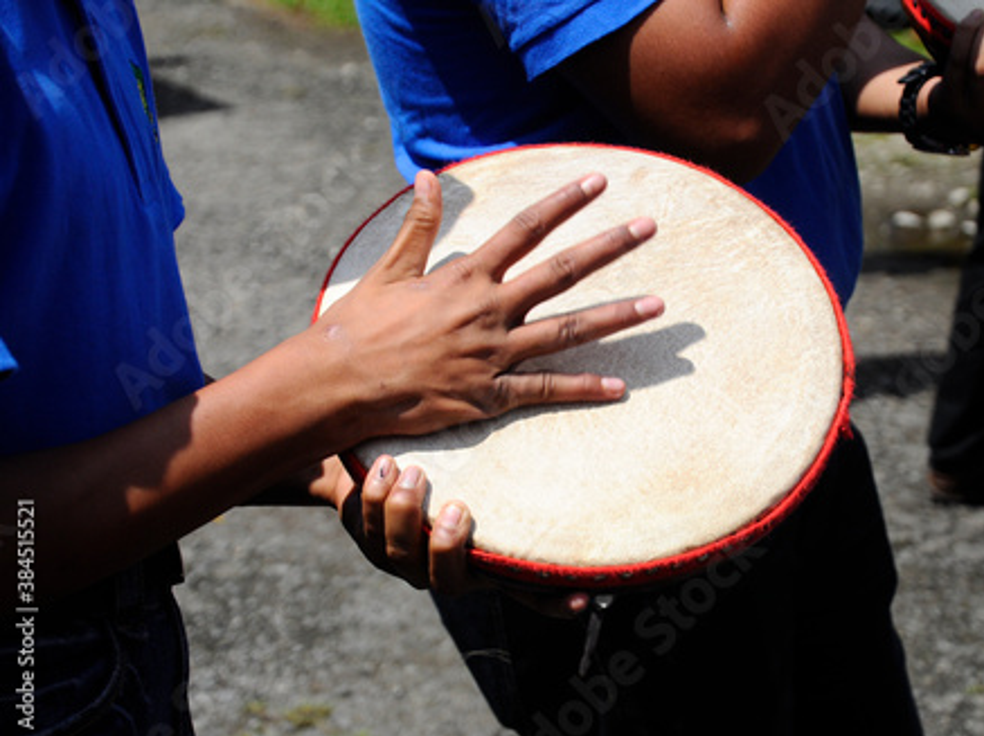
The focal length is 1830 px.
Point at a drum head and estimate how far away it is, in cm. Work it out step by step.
Position in the image: (678, 372)
Edge pixels: (633, 584), (642, 156)
Apparent size = √((642 - 633)² + (584 - 156)²) = 428 px
Real size ≈ 28.3 cm
Depth = focal length · real size / apparent size = 1830 · 28.3 / 428 = 121.0 cm
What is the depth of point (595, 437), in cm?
119.3
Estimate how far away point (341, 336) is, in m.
1.144
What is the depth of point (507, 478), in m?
1.177
